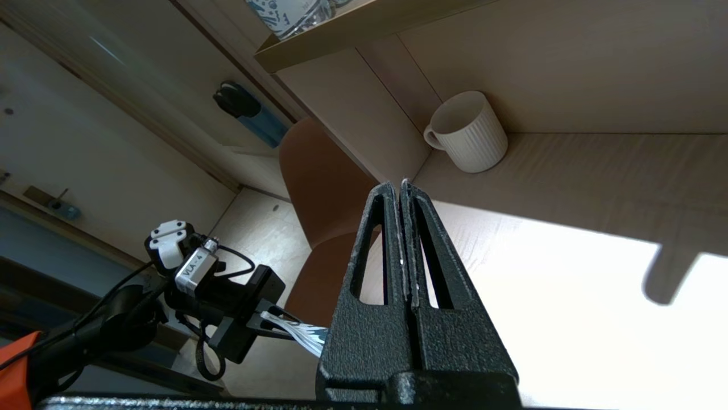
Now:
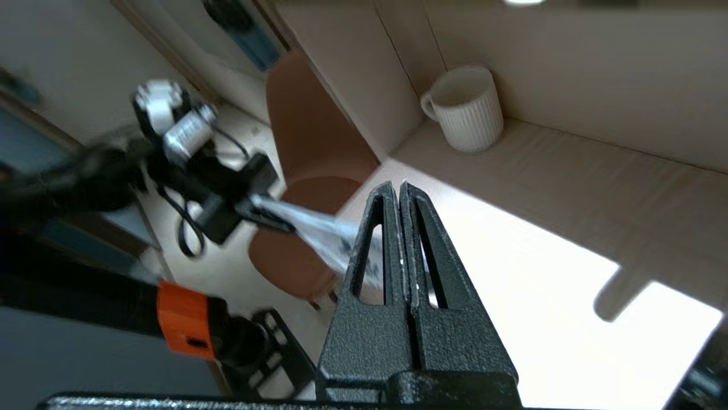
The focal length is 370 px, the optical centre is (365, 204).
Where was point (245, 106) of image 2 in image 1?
[264, 186]
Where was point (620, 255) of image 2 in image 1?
[657, 235]
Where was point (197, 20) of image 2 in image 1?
[211, 116]
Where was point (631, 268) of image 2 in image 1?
[672, 245]
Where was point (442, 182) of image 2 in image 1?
[459, 205]
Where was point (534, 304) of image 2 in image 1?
[581, 303]
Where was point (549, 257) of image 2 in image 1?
[584, 252]
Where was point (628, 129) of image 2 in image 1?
[629, 114]
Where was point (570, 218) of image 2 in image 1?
[595, 210]
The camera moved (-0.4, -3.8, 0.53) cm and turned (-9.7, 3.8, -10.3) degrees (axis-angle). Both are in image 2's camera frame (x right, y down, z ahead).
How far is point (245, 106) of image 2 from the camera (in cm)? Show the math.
Same point in image 1: (264, 186)
Lens distortion: small
With the camera's turn undone = (264, 186) rotated by (9.7, -3.8, 10.3) degrees = (245, 100)
Parallax in y = 100 - 106 = -6 px, too small to triangulate
Depth by eye ≈ 237.4 cm
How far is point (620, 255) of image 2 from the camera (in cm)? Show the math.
Same point in image 1: (657, 235)
Lens distortion: small
With the camera's turn undone = (657, 235) rotated by (9.7, -3.8, 10.3) degrees = (612, 219)
Parallax in y = 219 - 255 = -36 px
Pixels from centre = 219 - 204 = 15 px
Depth = (focal length * move down - pixels from centre * move ahead) / parallax = (370 * (-3.8) - 15 * 0.53) / (-36) = (-1406 - 7.95) / (-36) = -1413.95 / (-36) = 39.3 cm
